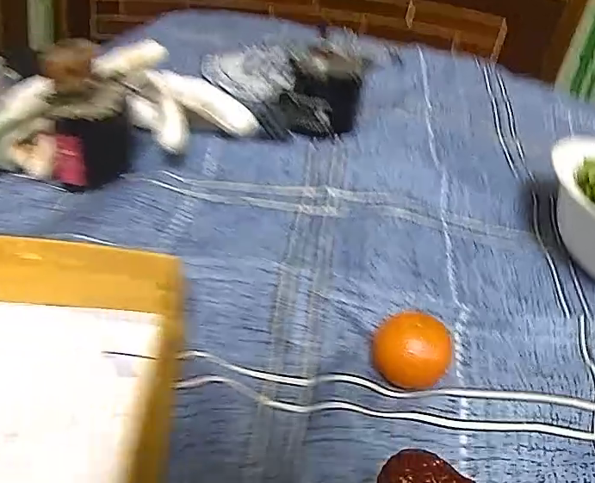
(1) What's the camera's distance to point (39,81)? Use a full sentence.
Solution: Along the camera's viewing axis, point (39,81) is 12.9 in out.
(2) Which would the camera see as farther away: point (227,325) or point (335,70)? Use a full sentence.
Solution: Of the pair point (227,325) and point (335,70), the one farther out is point (335,70).
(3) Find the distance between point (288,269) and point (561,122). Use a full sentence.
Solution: The direct distance between point (288,269) and point (561,122) works out to 14.3 in.
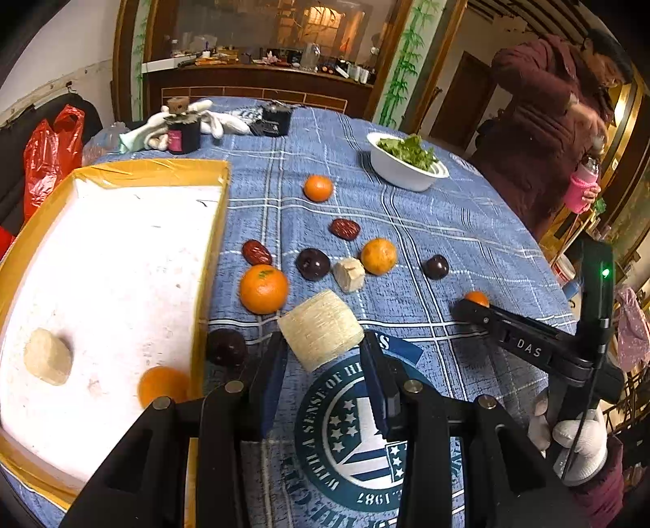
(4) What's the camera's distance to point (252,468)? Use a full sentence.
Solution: Along the camera's viewing axis, point (252,468) is 4.3 in out.
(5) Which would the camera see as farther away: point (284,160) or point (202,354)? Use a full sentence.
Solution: Of the pair point (284,160) and point (202,354), the one farther out is point (284,160).
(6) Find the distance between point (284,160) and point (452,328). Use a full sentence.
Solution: The direct distance between point (284,160) and point (452,328) works out to 12.5 in.
